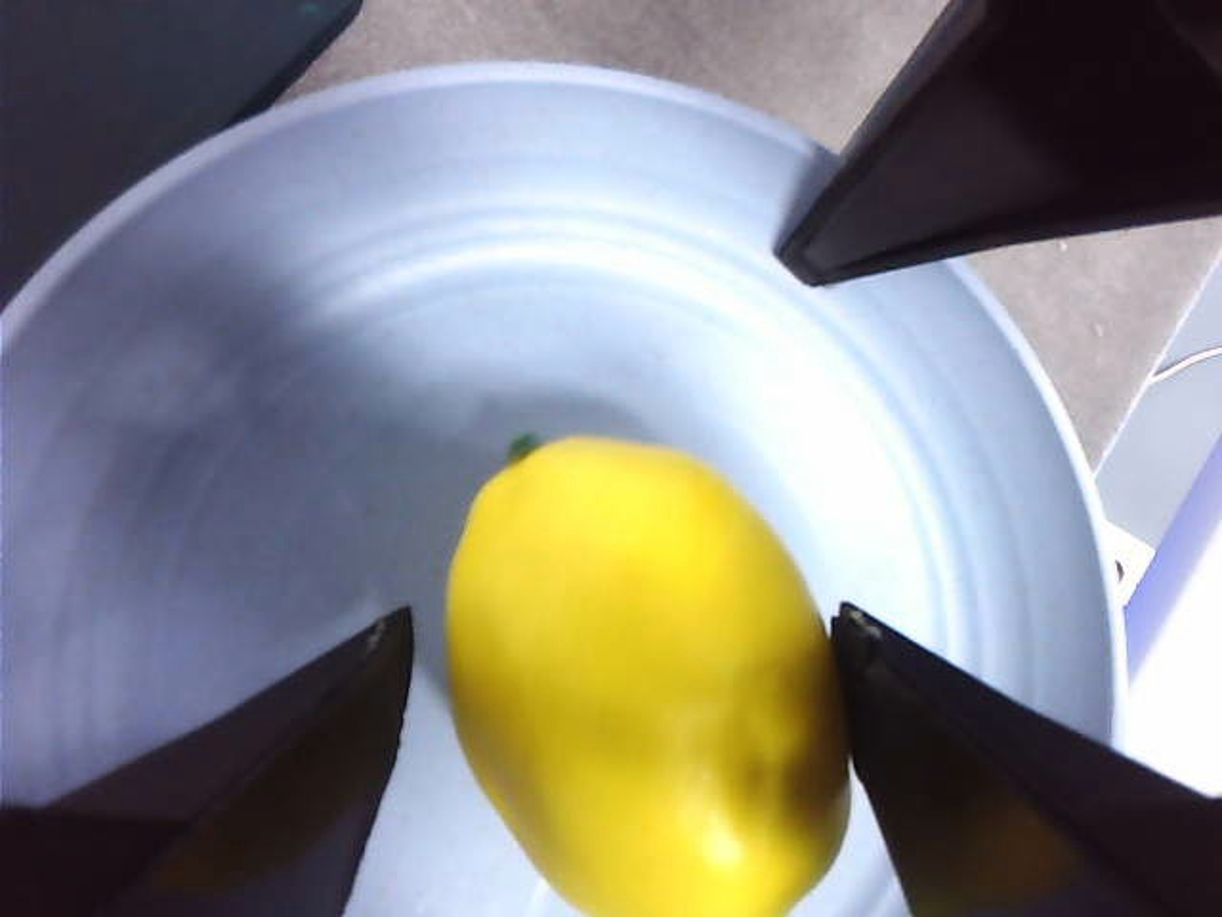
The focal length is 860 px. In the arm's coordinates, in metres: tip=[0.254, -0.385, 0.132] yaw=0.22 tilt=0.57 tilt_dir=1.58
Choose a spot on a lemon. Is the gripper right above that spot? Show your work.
Lemon: pixel (652, 725)
Going straight down, the gripper lands at: (625, 634)
Offset right in the image ≈ 0.001 m
Offset up in the image ≈ -0.011 m
Image right, in the arm's axes = (cos(yaw), sin(yaw)) = (cos(0.22), sin(0.22)) = (0.976, 0.218)
Image up, in the arm's axes = (-sin(yaw), cos(yaw)) = (-0.218, 0.976)
Move = offset right × image right + offset up × image up = 0.001 × (0.976, 0.218) + (-0.011) × (-0.218, 0.976) = (0.003, -0.011) m
Target = tip + move = (0.254, -0.385) + (0.003, -0.011) = (0.257, -0.396) m
Distance to move = √(0.003² + (-0.011)²) = 0.011 m
Lined up (within 0.02 m)? 0.011 < 0.02, so yes
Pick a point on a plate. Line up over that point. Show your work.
Plate: pixel (273, 367)
Going straight down, the gripper lands at: (625, 634)
Offset right in the image ≈ -0.068 m
Offset up in the image ≈ 0.055 m
Image right, in the arm's axes = (cos(yaw), sin(yaw)) = (cos(0.22), sin(0.22)) = (0.976, 0.218)
Image up, in the arm's axes = (-sin(yaw), cos(yaw)) = (-0.218, 0.976)
Move = offset right × image right + offset up × image up = -0.068 × (0.976, 0.218) + 0.055 × (-0.218, 0.976) = (-0.078, 0.039) m
Target = tip + move = (0.254, -0.385) + (-0.078, 0.039) = (0.176, -0.346) m
Distance to move = √((-0.078)² + 0.039²) = 0.087 m
Lined up before moving (within 0.02 m)? 0.087 ≥ 0.02, so no
